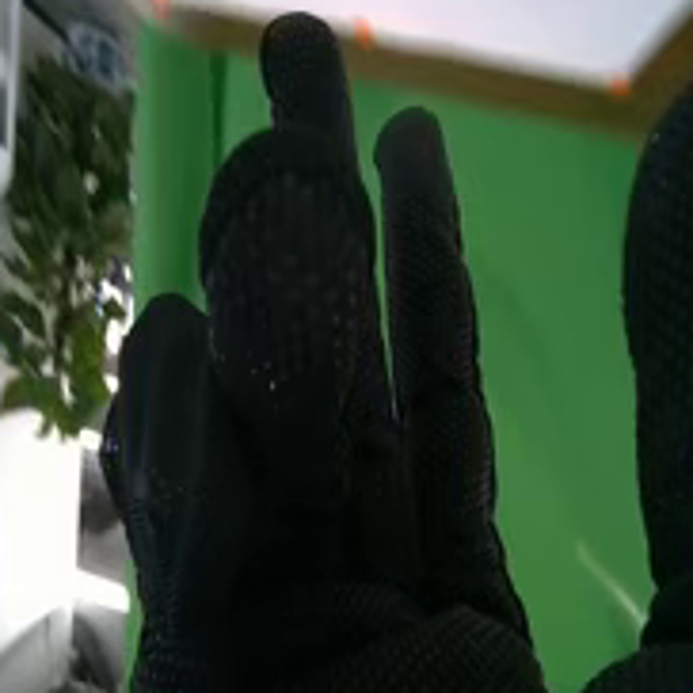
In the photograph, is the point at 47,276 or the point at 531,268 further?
the point at 47,276

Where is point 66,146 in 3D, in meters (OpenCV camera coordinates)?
(-1.516, -0.608, 2.293)

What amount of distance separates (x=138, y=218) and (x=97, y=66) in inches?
55.69

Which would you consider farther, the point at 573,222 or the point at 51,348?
the point at 51,348

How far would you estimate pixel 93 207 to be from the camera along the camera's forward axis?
243.3 cm

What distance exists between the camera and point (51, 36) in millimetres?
2221

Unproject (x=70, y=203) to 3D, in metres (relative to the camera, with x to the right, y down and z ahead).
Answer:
(-1.537, -0.446, 2.353)

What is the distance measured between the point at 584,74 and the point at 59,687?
159.91 inches

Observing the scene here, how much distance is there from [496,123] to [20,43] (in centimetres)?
226.8

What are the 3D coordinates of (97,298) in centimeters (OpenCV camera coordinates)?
(-156.2, -16.7, 264.4)

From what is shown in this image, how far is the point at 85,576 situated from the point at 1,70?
246.9cm

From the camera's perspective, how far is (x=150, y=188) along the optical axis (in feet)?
4.12

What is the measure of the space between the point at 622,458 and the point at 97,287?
2736mm

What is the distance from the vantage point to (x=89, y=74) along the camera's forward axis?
228.4 cm

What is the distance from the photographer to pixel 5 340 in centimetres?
237.5

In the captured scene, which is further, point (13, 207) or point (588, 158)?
point (13, 207)

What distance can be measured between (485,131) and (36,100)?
2262mm

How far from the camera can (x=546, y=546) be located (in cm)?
113.9

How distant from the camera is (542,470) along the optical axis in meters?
1.13

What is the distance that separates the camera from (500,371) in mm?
1122

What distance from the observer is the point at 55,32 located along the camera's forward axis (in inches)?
88.06
